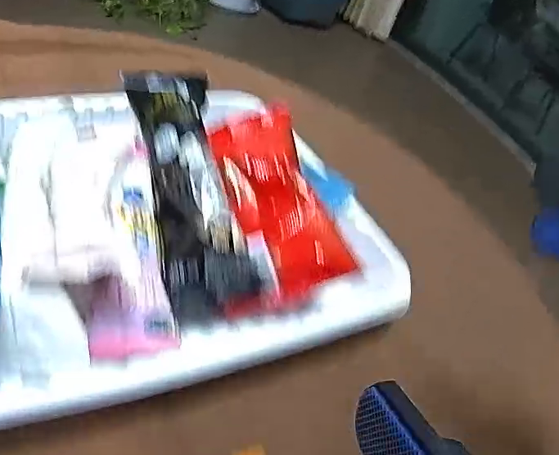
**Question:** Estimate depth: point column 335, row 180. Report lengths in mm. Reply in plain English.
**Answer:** It's 330 mm away.

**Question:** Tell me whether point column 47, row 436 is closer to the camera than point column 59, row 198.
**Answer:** yes

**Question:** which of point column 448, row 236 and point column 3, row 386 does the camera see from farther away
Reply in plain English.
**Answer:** The farther one is point column 448, row 236.

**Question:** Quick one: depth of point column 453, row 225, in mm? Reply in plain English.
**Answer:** It's roughly 429 mm from the lens.

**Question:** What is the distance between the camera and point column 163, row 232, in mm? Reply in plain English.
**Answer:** 232 mm.

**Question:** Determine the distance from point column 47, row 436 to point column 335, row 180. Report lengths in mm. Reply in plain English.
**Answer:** Estimated: 233 mm.

